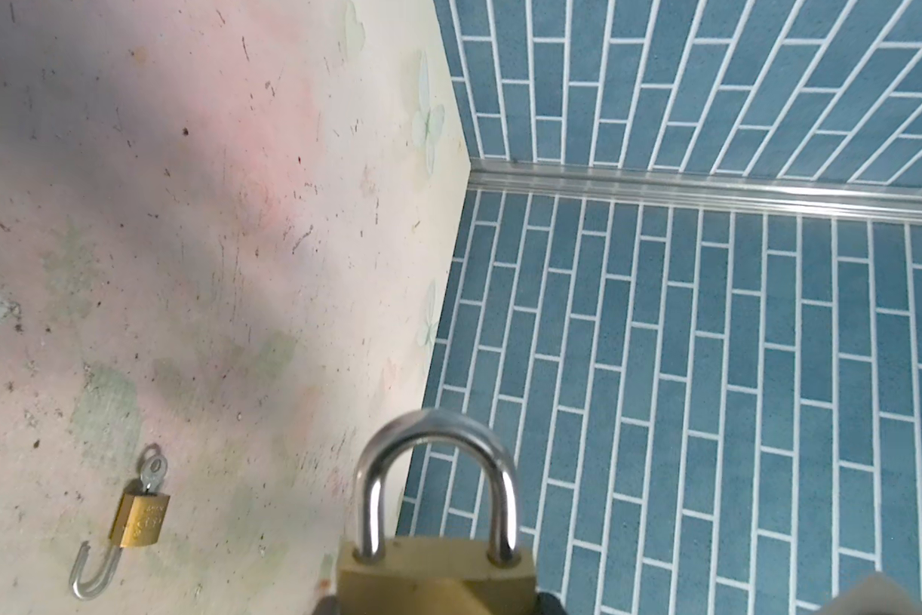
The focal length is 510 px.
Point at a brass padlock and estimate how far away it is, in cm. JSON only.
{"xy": [439, 599], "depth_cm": 8.7}
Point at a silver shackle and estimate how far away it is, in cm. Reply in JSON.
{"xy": [434, 426], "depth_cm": 9.1}
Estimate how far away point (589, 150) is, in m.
0.722
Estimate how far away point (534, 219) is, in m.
0.784
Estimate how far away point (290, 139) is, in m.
0.305
